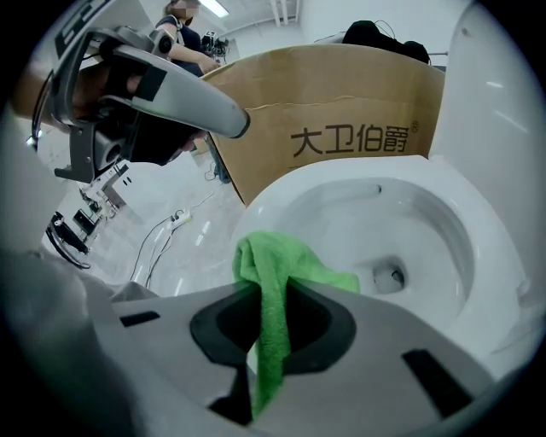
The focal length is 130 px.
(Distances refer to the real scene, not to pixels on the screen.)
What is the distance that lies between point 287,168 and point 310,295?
13.86 inches

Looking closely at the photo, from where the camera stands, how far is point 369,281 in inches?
11.42

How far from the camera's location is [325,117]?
25.5cm

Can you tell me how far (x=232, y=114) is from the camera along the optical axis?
7.2 cm

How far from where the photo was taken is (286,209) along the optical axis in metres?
0.198

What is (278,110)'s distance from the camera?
0.257 metres

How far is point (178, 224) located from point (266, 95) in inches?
40.17

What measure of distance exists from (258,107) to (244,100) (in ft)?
0.128

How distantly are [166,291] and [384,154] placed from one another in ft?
3.708

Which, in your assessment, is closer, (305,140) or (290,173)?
(290,173)

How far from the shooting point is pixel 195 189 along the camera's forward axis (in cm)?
115.6

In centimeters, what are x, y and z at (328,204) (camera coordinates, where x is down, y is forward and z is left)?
(-2.2, 26.1, -11.3)

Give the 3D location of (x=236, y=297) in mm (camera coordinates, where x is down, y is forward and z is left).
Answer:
(51, 70, 24)

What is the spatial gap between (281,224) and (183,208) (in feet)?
3.772

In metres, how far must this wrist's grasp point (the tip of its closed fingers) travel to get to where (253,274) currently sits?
0.015

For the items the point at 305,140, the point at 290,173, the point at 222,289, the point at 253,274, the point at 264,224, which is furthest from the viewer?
the point at 305,140

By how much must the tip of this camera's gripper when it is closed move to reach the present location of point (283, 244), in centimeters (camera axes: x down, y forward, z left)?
(-2.6, 0.8, -1.4)

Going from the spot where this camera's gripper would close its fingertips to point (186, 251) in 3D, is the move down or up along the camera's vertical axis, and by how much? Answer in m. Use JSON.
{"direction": "down", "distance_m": 0.173}

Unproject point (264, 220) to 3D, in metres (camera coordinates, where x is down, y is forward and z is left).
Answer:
(0.008, 0.185, 0.017)

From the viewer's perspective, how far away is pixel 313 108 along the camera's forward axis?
0.804 feet

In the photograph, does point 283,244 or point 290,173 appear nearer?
point 283,244

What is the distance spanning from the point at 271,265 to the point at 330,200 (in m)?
0.206

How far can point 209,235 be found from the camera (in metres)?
0.735

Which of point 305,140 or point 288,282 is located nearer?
point 288,282

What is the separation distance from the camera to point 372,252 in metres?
0.277

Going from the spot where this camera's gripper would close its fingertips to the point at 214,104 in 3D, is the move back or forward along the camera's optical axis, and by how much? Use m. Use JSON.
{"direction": "back", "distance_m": 0.045}

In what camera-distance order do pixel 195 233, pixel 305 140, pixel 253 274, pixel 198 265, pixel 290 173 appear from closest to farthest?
pixel 253 274 → pixel 290 173 → pixel 305 140 → pixel 198 265 → pixel 195 233
